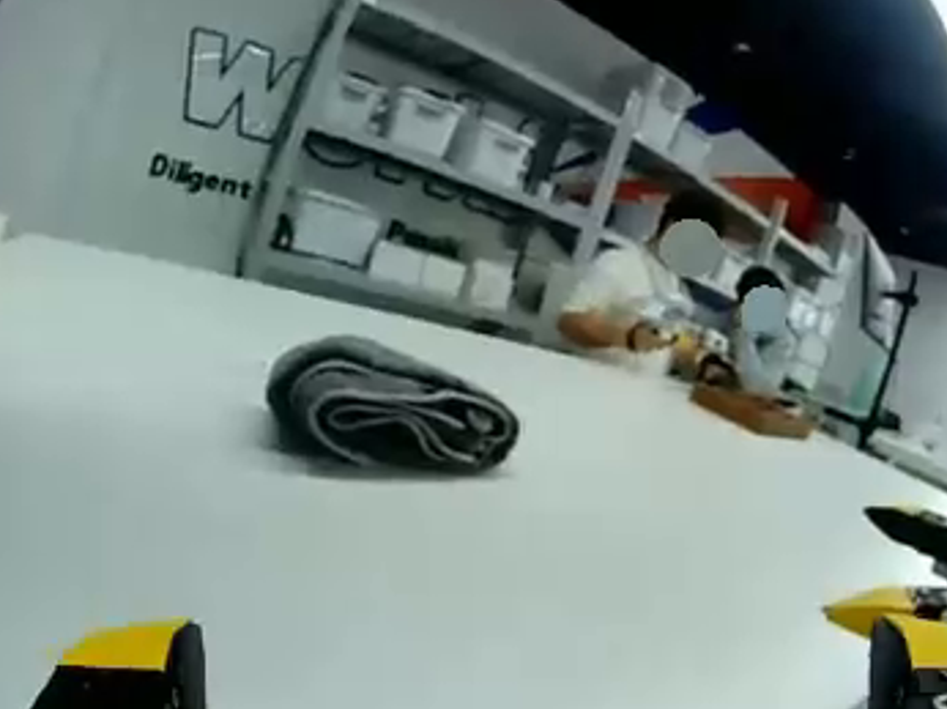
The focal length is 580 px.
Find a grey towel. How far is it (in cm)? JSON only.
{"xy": [348, 401], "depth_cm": 43.3}
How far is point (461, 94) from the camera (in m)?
2.855
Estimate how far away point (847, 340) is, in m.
5.368
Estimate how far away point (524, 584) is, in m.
0.369
